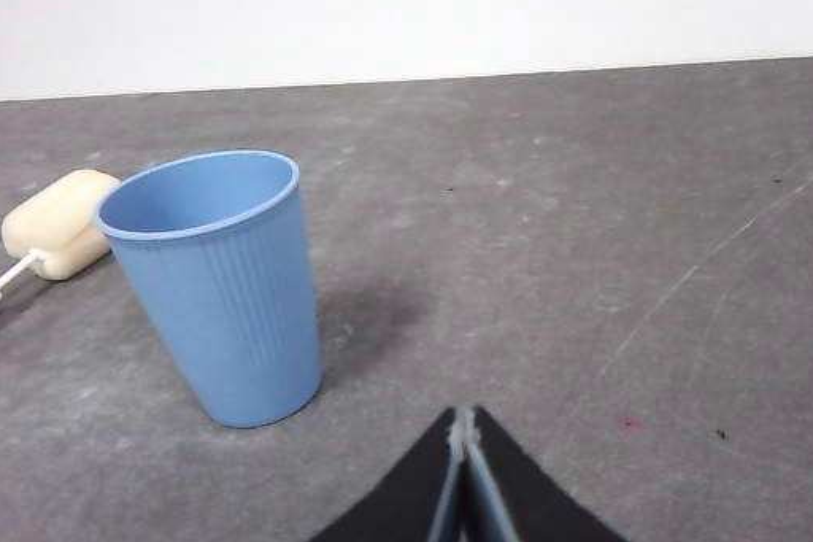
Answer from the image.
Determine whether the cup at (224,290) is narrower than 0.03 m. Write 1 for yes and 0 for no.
0

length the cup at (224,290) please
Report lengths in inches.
4.7 in.

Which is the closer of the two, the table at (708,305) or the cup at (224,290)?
Should be the cup.

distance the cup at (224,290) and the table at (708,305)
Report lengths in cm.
About 23.4 cm.

